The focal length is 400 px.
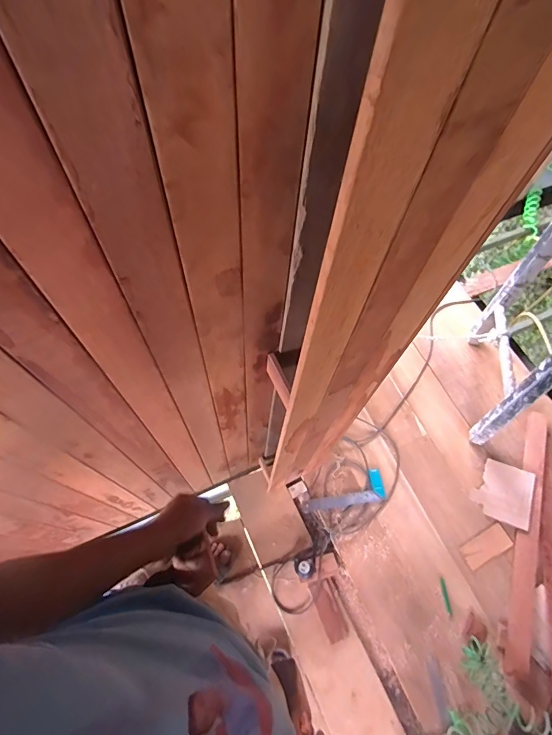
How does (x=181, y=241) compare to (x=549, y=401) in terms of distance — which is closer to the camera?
(x=181, y=241)

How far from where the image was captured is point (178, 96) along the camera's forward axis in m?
0.28

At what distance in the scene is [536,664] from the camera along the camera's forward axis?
1211 millimetres

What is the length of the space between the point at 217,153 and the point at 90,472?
681 millimetres

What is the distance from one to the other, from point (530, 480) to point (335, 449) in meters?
0.71

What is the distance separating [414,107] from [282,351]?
481 mm

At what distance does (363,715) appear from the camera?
1.14 metres

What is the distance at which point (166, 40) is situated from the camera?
0.25 metres

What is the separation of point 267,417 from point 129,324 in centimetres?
58.6

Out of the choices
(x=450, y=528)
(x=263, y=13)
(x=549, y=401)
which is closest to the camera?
(x=263, y=13)

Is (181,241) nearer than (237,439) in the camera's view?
Yes

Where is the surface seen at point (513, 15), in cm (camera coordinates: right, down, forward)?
(12.3, -18.3, 20.6)

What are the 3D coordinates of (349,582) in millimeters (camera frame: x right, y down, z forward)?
(242, 706, 1302)

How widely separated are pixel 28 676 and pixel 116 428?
1.640 ft

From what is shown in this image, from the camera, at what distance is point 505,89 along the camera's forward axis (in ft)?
0.82

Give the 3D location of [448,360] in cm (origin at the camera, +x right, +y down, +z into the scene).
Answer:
(73.5, -2.8, 168.6)

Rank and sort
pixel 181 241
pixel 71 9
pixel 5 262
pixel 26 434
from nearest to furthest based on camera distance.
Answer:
pixel 71 9 → pixel 5 262 → pixel 181 241 → pixel 26 434

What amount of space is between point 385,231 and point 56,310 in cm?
32.7

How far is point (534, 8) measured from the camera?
0.21m

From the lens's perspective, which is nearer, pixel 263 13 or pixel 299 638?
pixel 263 13

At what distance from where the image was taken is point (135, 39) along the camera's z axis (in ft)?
0.79

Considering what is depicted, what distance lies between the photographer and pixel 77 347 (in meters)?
0.47

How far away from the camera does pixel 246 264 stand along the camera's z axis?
46.1 cm
